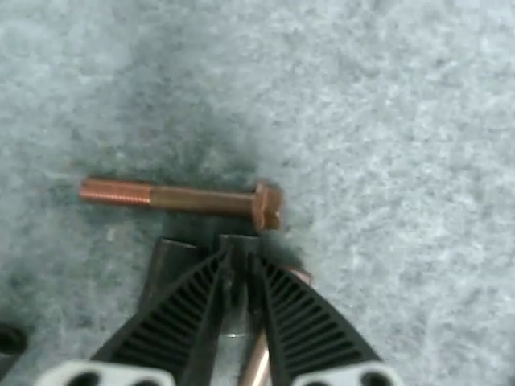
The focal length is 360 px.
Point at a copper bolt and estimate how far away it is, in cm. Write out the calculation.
Pixel: (181, 197)
Edge pixels: (91, 201), (281, 206)
Size in pixels = sqrt((281 - 91)^2 + (206 - 201)^2) = 190 px
Physical size: about 6.5 cm
Depth = focal length * physical size / size in pixels = 360 * 6.5 / 190 = 12.3 cm
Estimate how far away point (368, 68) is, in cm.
13.8
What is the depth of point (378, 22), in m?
0.140
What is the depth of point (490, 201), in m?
0.134
